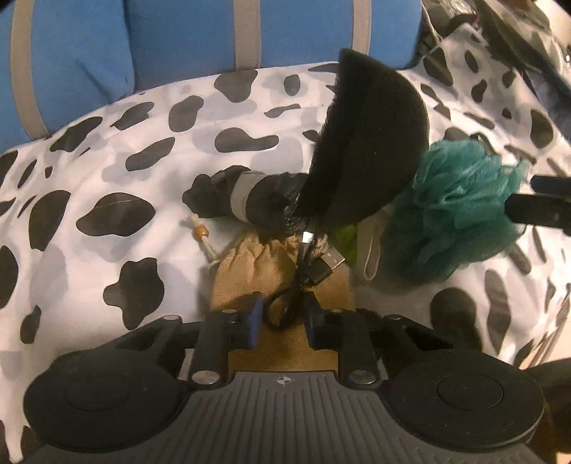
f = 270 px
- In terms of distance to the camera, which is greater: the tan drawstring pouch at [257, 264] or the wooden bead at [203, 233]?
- the wooden bead
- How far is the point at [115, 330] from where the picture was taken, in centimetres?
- 16.4 cm
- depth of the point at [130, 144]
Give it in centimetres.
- 26.5 cm
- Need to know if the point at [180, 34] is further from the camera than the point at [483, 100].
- no
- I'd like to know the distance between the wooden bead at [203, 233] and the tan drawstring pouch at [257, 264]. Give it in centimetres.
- 6.4 cm
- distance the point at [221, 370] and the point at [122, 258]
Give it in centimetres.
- 18.3 cm
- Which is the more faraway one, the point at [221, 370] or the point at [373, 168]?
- the point at [373, 168]
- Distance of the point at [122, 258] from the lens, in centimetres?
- 19.9 cm
